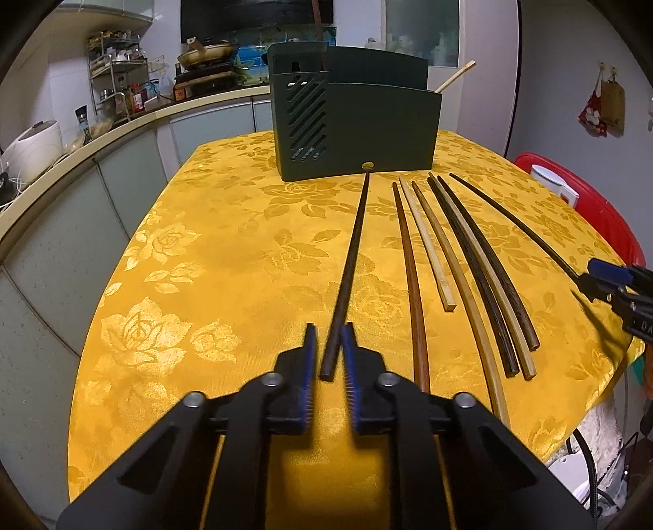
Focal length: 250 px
the spot at pixel 288,316 z-depth ... 0.143 m.
the spot at pixel 469,98 depth value ... 0.666 m.
depth of the spot at pixel 346,314 ... 0.144 m.
the spot at pixel 233,404 depth estimate ... 0.066 m.
farther one between the spot at pixel 282,101 and the spot at pixel 212,90 ... The spot at pixel 212,90.
